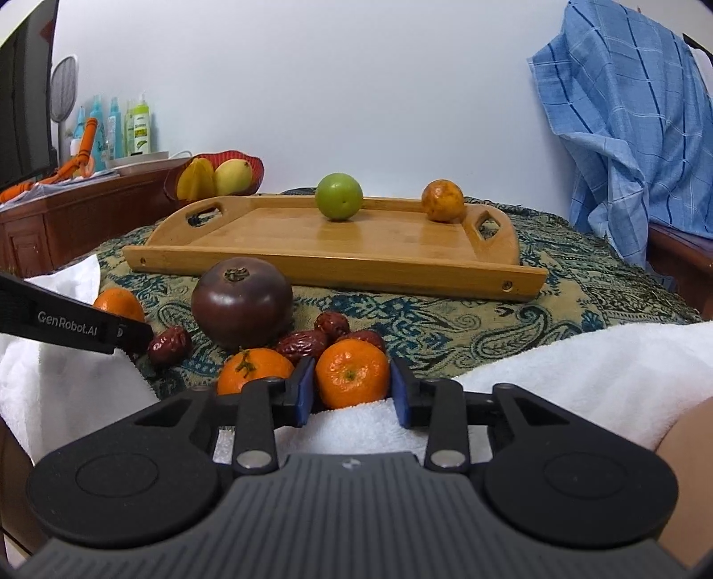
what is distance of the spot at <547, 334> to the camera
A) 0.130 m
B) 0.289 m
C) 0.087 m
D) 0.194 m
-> D
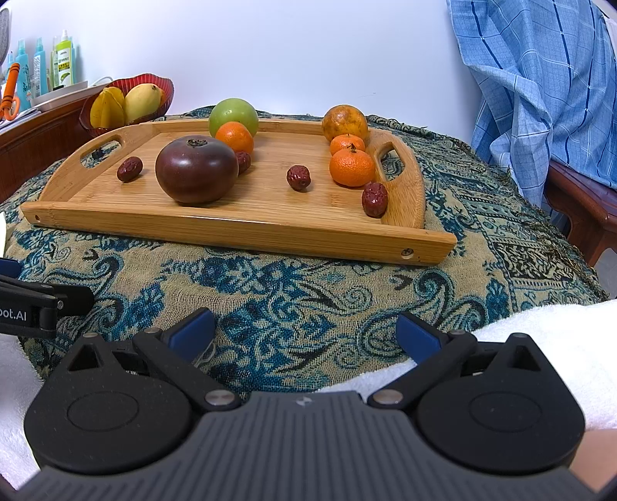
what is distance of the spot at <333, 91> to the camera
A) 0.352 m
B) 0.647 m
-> B
